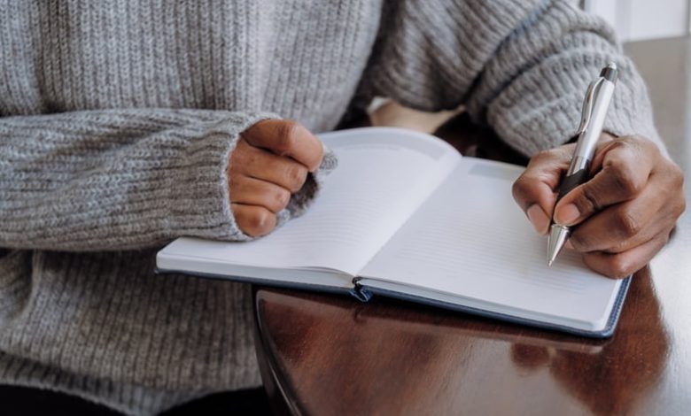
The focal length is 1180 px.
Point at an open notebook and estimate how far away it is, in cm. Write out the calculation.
Position in the image: (415, 241)
Opposite edges: (164, 248), (628, 280)
Span in pixels = √((628 - 164)² + (280 - 248)²) = 465 px
Physical span ≈ 28.8 cm
Depth = focal length × physical span / span in pixels = 1180 × 28.8 / 465 = 73.1 cm
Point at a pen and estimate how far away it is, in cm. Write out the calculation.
Position in the image: (583, 148)
Opposite edges: (547, 263), (609, 63)
Span in pixels = √((609 - 547)² + (263 - 63)²) = 209 px
Physical span ≈ 13.2 cm
Depth = focal length × physical span / span in pixels = 1180 × 13.2 / 209 = 74.5 cm
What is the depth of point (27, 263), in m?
0.888
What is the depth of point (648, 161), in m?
0.725
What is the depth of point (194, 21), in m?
0.856
